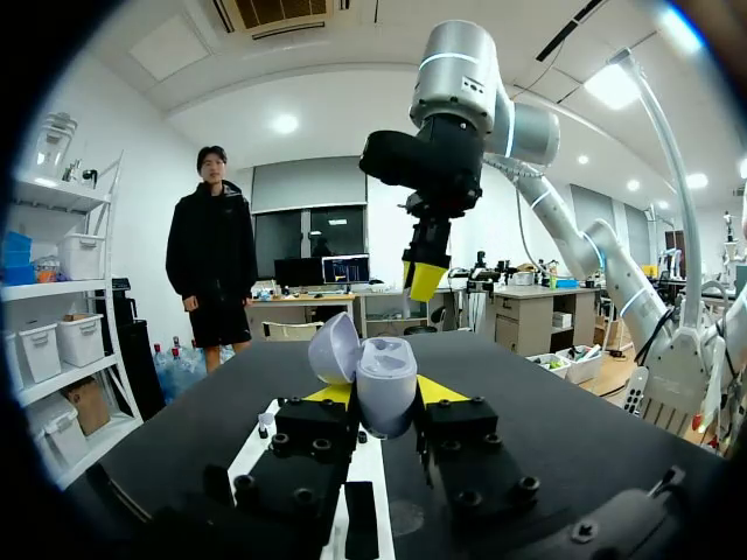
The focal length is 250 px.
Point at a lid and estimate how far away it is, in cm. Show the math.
Position in the image: (335, 344)
Edge pixels: (334, 316), (334, 383)
Size in the image = 383 - 316 = 67 px
Real size ≈ 3.1 cm
Depth = focal length * real size / size in the image = 250 * 3.1 / 67 = 11.6 cm
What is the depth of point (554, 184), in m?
3.002
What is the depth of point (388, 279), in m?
3.031
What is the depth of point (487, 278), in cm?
204.6
